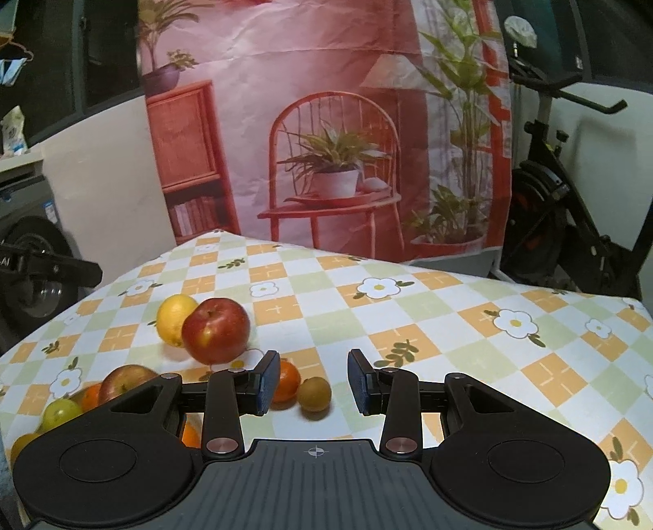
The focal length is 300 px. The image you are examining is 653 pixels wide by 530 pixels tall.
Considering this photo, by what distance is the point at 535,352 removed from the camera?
0.241 meters

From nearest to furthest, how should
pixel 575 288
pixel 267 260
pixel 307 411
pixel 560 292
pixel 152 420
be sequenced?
pixel 152 420 < pixel 307 411 < pixel 560 292 < pixel 267 260 < pixel 575 288

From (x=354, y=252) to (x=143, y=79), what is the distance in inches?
34.78

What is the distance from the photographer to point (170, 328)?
29.3 cm

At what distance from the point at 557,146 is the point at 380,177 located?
73.4 cm

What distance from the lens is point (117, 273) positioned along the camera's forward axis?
3.888 ft

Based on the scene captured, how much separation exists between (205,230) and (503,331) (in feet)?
2.733

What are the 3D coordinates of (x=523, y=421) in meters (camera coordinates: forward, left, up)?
(0.055, -0.051, -0.033)

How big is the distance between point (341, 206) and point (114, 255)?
3.295ft

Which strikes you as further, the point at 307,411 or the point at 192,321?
the point at 192,321

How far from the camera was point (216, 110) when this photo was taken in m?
0.728

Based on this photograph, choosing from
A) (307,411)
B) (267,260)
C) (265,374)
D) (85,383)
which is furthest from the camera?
(267,260)

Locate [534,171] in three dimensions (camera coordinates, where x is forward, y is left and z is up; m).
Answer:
(0.901, -0.869, 0.449)

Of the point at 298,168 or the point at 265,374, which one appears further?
the point at 298,168

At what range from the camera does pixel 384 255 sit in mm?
1039

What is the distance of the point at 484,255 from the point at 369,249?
53.1 centimetres

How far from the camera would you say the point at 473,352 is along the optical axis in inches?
10.30

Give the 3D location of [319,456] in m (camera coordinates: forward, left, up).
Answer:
(0.053, -0.001, -0.034)

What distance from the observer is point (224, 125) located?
755mm

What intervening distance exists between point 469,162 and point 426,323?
89.2 centimetres

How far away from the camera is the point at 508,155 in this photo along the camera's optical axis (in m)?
0.918

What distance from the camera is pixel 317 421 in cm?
22.2

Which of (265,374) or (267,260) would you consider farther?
(267,260)
